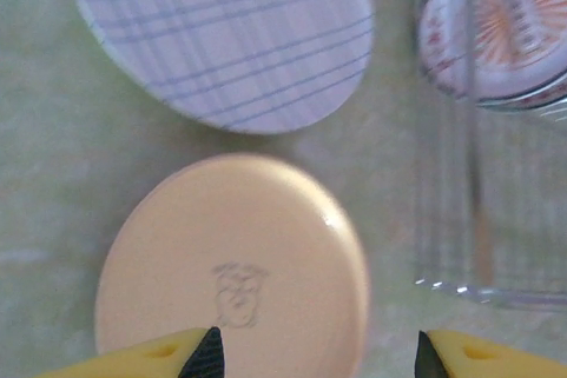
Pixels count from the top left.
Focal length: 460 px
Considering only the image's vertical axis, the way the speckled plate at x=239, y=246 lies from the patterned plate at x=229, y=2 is down.
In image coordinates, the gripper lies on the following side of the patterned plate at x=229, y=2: right.
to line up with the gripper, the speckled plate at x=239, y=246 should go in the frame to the right.
